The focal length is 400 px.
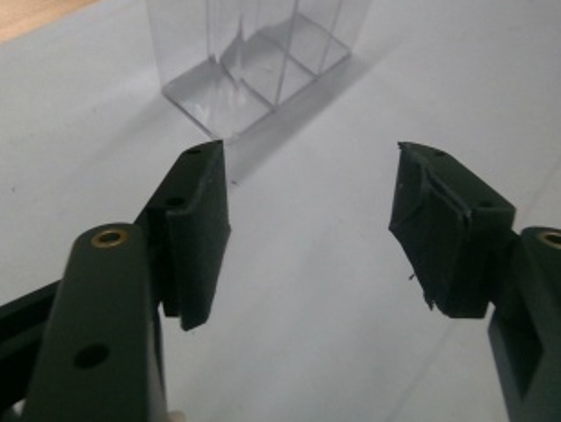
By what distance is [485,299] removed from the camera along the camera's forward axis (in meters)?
0.089

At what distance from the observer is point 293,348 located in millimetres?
178

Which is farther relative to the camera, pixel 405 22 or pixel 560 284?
pixel 405 22

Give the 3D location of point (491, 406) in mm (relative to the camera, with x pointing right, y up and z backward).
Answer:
(95, -89, -176)

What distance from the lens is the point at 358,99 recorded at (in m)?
0.255

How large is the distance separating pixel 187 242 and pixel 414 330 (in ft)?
0.473

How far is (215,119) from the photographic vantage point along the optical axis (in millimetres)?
226

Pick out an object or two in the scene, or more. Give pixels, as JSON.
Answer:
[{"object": "clear box", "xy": [255, 48]}]

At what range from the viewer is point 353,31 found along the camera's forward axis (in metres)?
0.256

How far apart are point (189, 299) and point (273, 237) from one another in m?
0.116

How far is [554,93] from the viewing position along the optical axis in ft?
0.944

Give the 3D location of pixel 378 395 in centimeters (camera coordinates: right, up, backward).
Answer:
(4.3, -8.2, -17.3)

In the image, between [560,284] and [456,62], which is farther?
[456,62]

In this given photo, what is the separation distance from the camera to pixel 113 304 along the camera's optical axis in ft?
0.203

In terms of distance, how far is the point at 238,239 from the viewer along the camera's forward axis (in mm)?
200

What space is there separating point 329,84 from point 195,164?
0.181 metres

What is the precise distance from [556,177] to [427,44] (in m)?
0.130

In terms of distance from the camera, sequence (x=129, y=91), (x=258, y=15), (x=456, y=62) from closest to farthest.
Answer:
(x=258, y=15)
(x=129, y=91)
(x=456, y=62)
